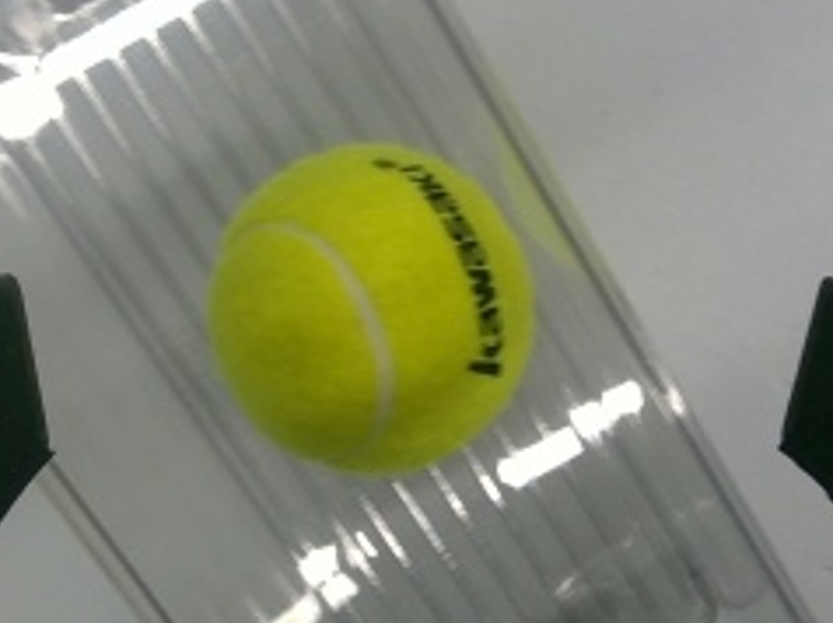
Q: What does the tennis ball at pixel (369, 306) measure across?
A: I'd estimate 5.9cm.
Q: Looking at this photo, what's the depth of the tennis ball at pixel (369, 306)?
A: About 12.8cm from the camera.
